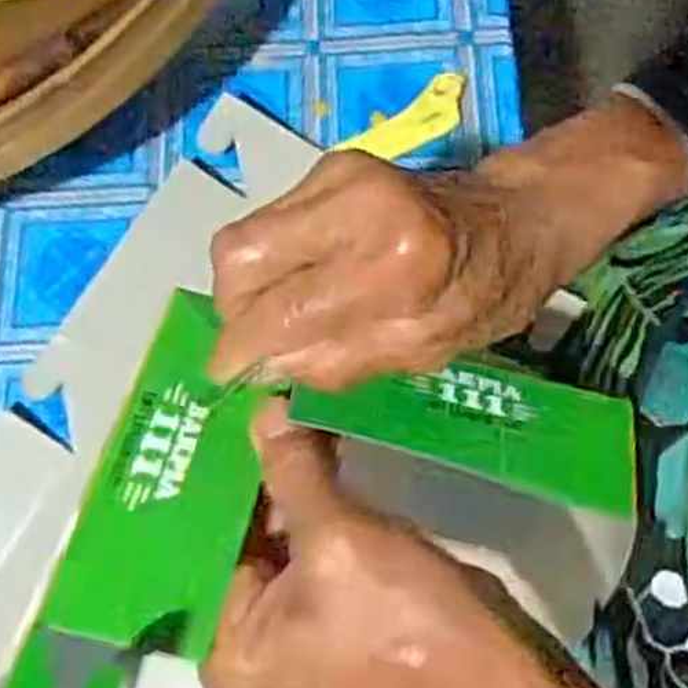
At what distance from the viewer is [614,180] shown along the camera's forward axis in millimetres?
357

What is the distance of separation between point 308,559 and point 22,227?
1.258ft

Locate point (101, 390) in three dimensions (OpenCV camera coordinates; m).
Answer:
(-0.138, 0.024, 0.592)

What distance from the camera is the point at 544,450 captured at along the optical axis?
36.4 centimetres

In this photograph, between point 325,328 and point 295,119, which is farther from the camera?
point 295,119

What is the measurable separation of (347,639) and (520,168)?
17.1 centimetres

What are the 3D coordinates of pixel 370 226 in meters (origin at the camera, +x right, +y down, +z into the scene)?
(0.008, -0.037, 0.318)

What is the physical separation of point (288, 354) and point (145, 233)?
0.944ft

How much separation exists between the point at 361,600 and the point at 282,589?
24mm

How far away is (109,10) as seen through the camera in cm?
46.7

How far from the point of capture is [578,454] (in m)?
0.36

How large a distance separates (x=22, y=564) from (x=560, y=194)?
380 mm

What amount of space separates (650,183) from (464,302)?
8.4 centimetres

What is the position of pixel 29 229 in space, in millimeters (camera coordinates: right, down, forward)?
(-192, -71, 620)

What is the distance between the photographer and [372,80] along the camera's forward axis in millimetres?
630

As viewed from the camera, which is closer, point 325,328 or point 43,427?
point 325,328

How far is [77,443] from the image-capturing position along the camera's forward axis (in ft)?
1.93

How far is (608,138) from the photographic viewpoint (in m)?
0.36

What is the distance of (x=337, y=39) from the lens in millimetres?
635

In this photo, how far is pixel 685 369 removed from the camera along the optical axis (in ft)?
1.34

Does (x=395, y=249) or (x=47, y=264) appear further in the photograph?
(x=47, y=264)
